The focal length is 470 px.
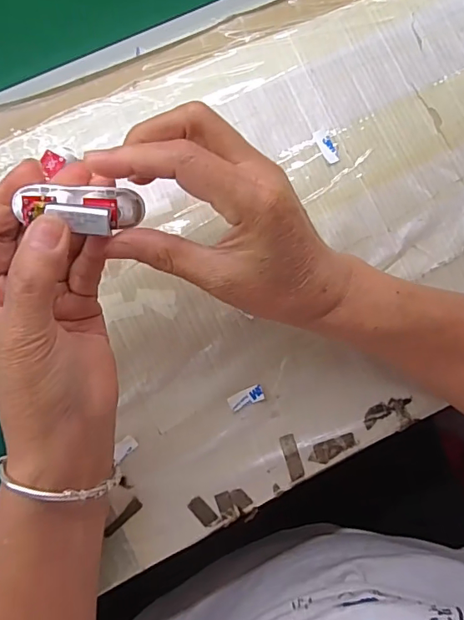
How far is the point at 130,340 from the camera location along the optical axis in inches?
13.19

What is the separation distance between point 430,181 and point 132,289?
0.761 ft

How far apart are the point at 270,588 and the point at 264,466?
0.433ft

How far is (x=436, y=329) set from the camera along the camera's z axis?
0.27 meters

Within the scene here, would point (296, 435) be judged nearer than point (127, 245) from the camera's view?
No

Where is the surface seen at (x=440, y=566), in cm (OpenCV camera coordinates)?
(16.7, 20.2, 39.6)

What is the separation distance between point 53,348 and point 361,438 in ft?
0.69

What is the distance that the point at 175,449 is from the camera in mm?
332

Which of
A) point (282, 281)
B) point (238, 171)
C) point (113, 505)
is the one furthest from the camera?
point (113, 505)

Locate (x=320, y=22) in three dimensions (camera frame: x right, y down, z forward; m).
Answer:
(0.068, -0.222, 0.340)

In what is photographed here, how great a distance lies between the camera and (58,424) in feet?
0.80

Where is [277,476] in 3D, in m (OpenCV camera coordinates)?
(0.031, 0.109, 0.331)

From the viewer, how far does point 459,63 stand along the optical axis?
13.34 inches

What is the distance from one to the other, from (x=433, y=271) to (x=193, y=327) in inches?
6.97

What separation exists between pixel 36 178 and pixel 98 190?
32 millimetres

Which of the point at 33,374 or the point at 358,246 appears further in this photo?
the point at 358,246

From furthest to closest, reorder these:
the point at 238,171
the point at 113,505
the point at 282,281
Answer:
the point at 113,505
the point at 282,281
the point at 238,171

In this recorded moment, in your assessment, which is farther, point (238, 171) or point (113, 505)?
point (113, 505)

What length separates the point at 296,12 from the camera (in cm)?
34.1

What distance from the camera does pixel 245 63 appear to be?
1.116 feet

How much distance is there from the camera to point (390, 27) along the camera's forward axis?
34.1cm

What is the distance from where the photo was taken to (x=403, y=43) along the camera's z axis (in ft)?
1.12

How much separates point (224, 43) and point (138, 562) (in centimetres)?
36.7
